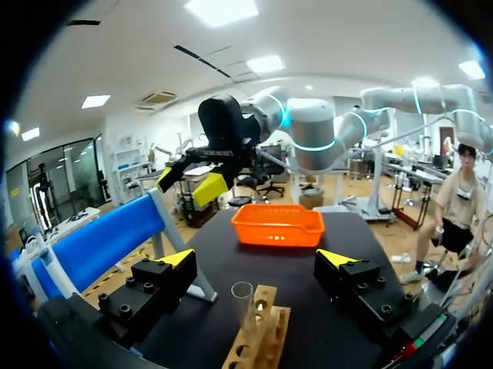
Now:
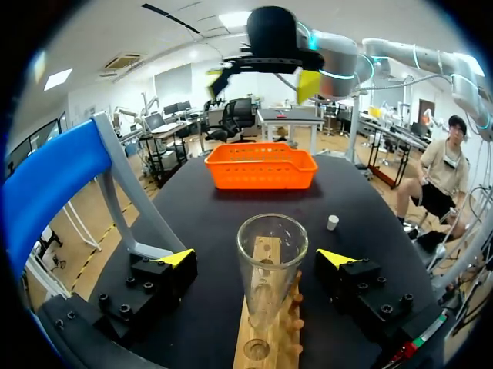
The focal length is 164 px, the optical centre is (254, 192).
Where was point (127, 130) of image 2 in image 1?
[162, 166]
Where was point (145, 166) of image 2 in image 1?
[177, 203]
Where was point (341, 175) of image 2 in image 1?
[349, 232]
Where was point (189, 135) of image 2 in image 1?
hidden
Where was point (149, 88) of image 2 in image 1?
[184, 125]
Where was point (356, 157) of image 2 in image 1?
[380, 202]
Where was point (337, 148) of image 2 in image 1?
[363, 193]
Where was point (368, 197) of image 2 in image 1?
[369, 252]
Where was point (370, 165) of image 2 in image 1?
[393, 208]
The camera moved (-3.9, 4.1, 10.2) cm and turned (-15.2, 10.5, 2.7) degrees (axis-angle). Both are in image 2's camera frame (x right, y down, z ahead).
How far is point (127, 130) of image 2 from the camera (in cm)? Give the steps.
Match in image 1: (162, 166)
Lens distortion: too large to triangulate
Estimated depth ~ 354.2 cm
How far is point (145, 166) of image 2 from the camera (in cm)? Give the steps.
Match in image 1: (177, 203)
Lens distortion: too large to triangulate
Estimated depth ~ 236.8 cm
